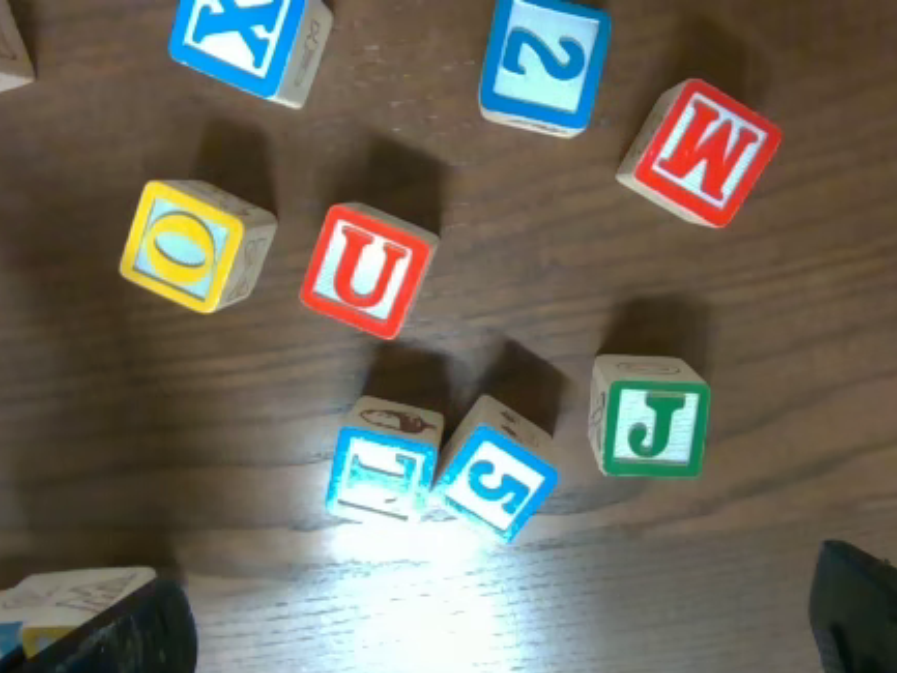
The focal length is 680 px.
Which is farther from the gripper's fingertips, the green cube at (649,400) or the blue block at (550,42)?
The blue block

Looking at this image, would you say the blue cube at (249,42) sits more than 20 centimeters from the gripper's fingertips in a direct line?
Nope

